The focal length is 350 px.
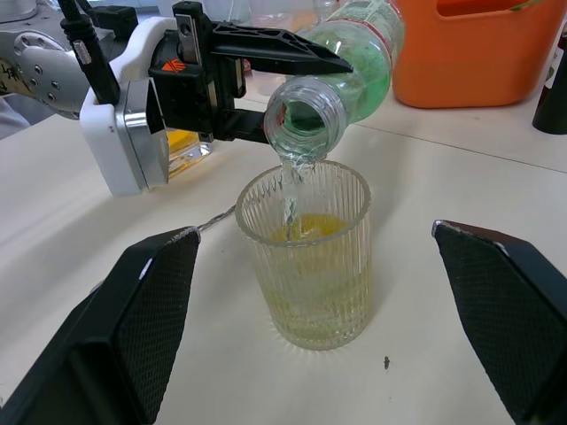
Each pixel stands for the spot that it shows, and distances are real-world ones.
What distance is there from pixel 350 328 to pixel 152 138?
0.15 meters

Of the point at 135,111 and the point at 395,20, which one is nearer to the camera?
the point at 135,111

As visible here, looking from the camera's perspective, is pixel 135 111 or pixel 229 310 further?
pixel 229 310

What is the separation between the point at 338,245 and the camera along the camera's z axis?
0.15 metres

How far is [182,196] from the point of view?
1.153 ft

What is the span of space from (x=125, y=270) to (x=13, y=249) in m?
0.34

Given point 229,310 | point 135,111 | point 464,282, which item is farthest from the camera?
point 229,310

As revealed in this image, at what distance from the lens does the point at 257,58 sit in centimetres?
17.9

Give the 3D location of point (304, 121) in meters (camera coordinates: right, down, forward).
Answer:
(0.011, -0.044, 0.176)

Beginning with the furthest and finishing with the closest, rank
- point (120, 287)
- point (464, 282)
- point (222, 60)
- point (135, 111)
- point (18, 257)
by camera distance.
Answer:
point (18, 257)
point (222, 60)
point (135, 111)
point (464, 282)
point (120, 287)

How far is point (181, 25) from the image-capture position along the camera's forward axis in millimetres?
168

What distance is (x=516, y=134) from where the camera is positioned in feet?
1.10

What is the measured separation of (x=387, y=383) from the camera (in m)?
0.19

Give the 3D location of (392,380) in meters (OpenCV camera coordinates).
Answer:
(0.060, 0.092, 0.188)

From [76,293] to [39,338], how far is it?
0.04 m

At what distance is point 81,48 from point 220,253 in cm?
17.7

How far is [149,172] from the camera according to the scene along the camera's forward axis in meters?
0.17

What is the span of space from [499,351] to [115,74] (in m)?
0.18

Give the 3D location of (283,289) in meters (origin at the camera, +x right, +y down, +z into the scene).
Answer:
(0.001, 0.041, 0.177)

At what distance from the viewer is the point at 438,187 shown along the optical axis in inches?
11.76

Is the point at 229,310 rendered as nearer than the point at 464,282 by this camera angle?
No

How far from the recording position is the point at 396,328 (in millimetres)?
209

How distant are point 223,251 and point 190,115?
0.12m
